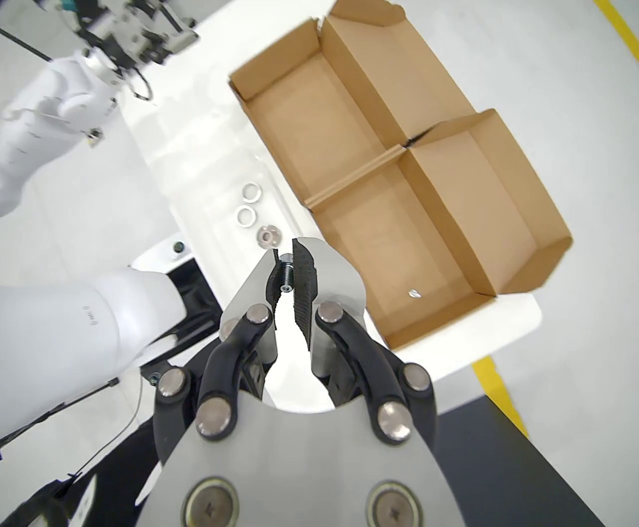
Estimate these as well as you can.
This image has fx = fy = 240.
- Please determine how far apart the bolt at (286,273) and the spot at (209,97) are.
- about 625 mm
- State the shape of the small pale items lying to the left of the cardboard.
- They are round rings with a hole in the middle.
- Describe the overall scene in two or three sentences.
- A gripper reaches over a white table, with a small threaded metal part between its jaws. Open brown cardboard boxes sit on the table beside a few small rings in a clear tray. White robot arm parts are visible on the left, above a pale floor with yellow markings.
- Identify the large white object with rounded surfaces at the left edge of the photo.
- It is part of a robot arm.
